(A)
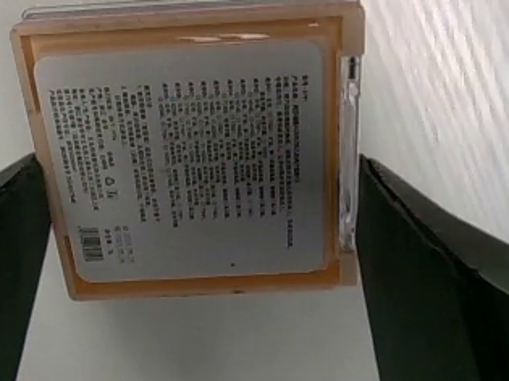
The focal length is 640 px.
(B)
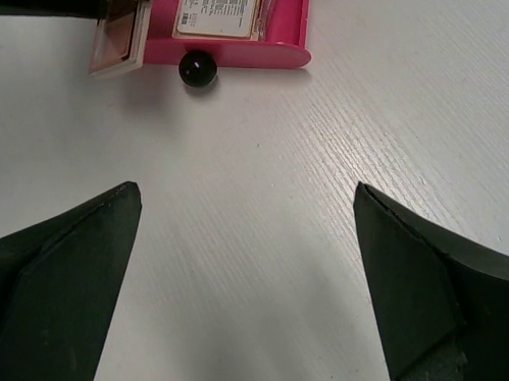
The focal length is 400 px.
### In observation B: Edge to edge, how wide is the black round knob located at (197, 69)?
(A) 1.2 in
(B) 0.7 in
A

